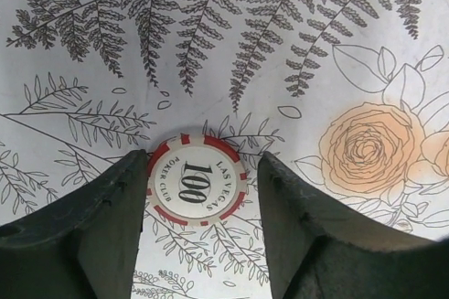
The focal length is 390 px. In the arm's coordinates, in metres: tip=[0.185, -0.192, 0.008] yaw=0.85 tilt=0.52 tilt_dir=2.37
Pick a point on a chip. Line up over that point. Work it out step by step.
Chip: at (196, 192)
Spot straight below the gripper: (199, 155)
Error right in the picture ≈ -0.001 m
Error up in the picture ≈ -0.016 m
Picture right, in the arm's axes = (cos(yaw), sin(yaw)) = (cos(0.85), sin(0.85)) = (0.660, 0.751)
Picture up, in the arm's axes = (-sin(yaw), cos(yaw)) = (-0.751, 0.660)
Move = error right × picture right + error up × picture up = -0.001 × (0.660, 0.751) + (-0.016) × (-0.751, 0.660) = (0.011, -0.011) m
Target = tip + move = (0.185, -0.192) + (0.011, -0.011) = (0.196, -0.203) m
Length of the move = √(0.011² + (-0.011)²) = 0.016 m
Lined up to begin with (within 0.02 m)? 0.016 < 0.02, so yes
